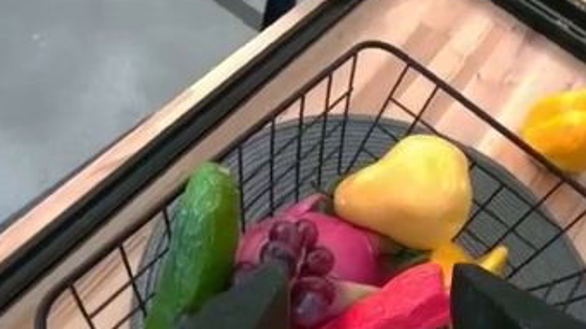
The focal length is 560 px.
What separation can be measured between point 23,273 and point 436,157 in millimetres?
280

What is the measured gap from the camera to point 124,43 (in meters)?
1.773

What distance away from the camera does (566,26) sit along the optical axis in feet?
2.061

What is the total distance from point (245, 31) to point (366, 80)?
1.420m

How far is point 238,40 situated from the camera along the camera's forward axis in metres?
1.869

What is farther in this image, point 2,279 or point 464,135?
point 464,135

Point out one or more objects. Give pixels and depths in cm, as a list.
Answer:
- red pod (388, 316): 29.5 cm
- green cucumber (193, 250): 29.0 cm

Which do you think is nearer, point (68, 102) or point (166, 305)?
point (166, 305)

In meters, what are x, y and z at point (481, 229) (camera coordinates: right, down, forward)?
(0.163, 0.056, 0.469)

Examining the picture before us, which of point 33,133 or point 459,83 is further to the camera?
point 33,133

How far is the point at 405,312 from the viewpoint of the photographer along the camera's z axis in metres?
0.294

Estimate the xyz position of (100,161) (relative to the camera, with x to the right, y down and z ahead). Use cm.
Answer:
(-14.7, -0.2, 43.9)

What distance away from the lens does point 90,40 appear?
1757 millimetres

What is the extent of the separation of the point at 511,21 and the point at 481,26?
43 millimetres

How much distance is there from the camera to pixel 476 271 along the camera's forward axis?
0.099 meters

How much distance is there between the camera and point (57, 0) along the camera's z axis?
1821 millimetres

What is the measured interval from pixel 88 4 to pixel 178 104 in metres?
1.529

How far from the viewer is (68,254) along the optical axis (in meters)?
0.394
